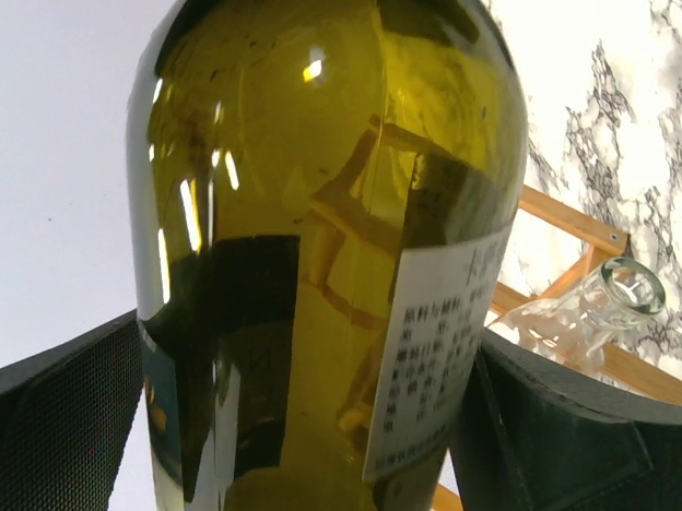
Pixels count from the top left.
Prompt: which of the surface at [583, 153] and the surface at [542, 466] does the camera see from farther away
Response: The surface at [583, 153]

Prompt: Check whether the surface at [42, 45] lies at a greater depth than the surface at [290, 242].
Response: Yep

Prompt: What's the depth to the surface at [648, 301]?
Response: 21.6 cm

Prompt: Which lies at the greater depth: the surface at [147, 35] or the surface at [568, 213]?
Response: The surface at [147, 35]

